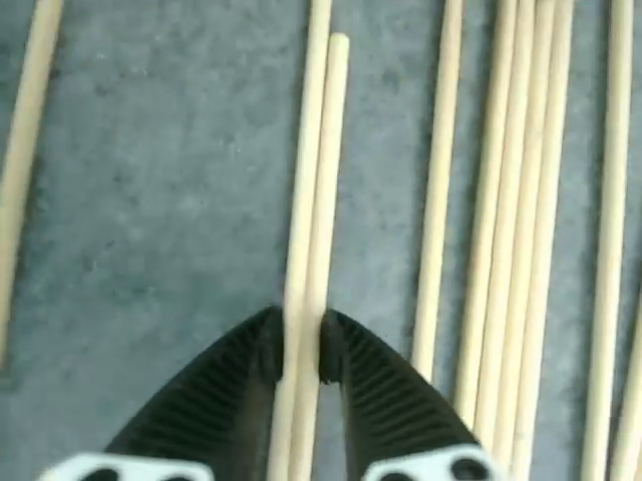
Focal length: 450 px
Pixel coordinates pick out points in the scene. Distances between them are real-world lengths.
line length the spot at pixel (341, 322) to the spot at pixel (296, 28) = 4 in
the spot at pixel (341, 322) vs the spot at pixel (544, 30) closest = the spot at pixel (341, 322)
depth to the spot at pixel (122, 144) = 5 in
